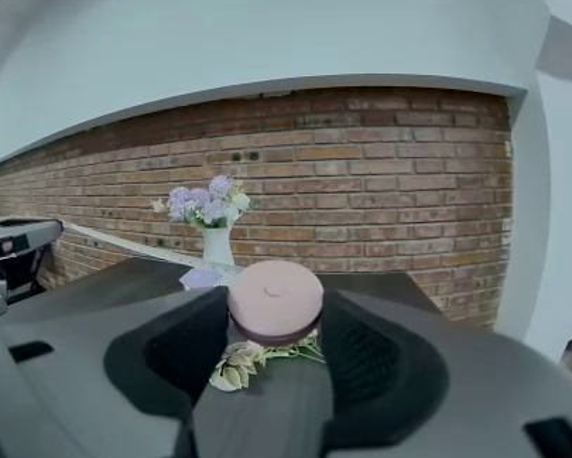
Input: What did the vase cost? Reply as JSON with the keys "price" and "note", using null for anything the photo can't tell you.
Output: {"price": null, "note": "The photo does not show what the vase cost."}
Input: Estimate how far from the lens point (x=345, y=236) is. Measure in mm.
Output: The camera is 755 millimetres from point (x=345, y=236).
Input: I'm checking: the pink tape measure case at (x=274, y=298) further than 200 millimetres from the camera?
Output: no
Input: What's the z-distance of point (x=199, y=192) from the camera? Measure in mm.
Output: Roughly 445 millimetres.
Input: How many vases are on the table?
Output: Just one
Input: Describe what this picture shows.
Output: A black gripper is at a round pink object over a dark table, with artificial-looking flowers, a white vase of purple and white blooms, and a brick wall behind.
